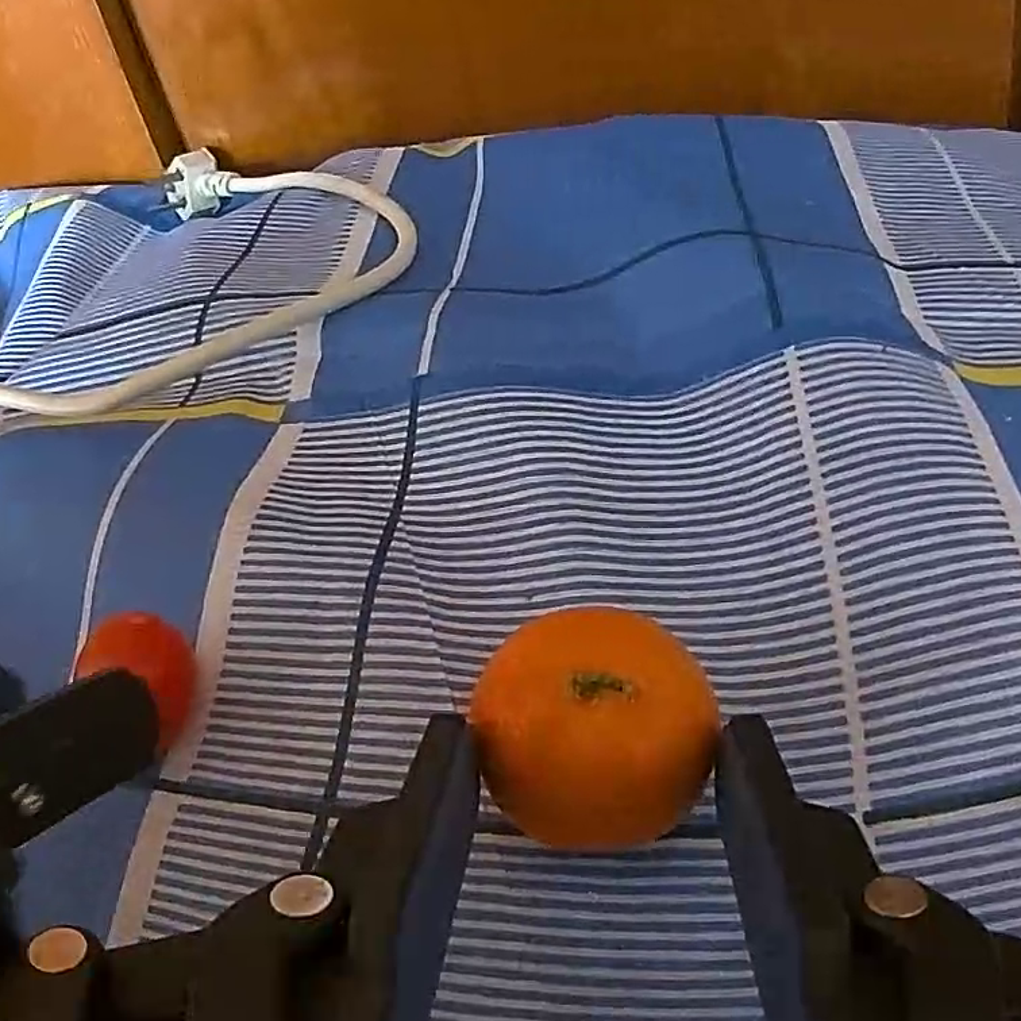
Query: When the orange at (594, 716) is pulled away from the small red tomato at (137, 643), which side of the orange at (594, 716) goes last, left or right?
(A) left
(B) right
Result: A
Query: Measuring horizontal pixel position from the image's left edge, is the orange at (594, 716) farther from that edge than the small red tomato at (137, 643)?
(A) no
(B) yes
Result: B
